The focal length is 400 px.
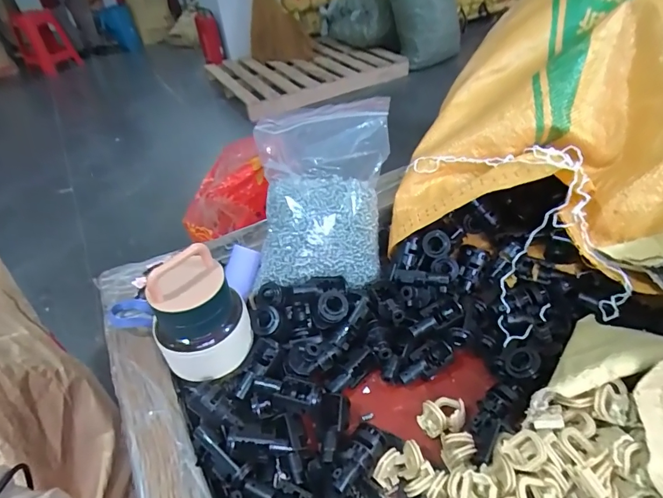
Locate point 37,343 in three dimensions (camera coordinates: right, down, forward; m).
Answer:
(-0.524, 0.168, 0.720)

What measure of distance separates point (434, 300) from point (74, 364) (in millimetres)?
737

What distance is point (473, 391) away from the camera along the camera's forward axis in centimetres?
35.5

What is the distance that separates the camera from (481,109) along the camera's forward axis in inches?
16.68

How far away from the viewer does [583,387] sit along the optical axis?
0.878 feet

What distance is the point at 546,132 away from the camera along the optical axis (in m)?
0.38

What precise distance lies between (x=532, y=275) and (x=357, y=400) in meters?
0.22

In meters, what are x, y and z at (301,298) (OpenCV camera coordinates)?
(-0.029, 0.047, 0.387)

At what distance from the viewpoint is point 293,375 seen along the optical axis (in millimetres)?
337

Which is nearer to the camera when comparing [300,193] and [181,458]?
[181,458]

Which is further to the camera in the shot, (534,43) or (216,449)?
(534,43)

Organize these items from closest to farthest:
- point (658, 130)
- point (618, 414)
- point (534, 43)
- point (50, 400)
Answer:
point (618, 414) < point (658, 130) < point (534, 43) < point (50, 400)

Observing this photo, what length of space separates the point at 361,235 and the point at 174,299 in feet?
0.61

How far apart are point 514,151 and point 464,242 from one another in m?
0.11

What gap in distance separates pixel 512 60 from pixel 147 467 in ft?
1.71

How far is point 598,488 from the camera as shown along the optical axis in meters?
0.25

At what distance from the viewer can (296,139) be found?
16.66 inches

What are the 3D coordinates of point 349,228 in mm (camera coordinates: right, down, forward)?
(18, -21, 400)

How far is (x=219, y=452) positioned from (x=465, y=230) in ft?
1.06

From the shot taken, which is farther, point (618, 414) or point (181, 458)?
point (181, 458)

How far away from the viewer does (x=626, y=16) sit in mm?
367

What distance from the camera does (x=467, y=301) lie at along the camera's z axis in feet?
1.27

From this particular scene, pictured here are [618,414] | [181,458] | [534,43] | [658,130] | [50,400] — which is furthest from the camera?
[50,400]
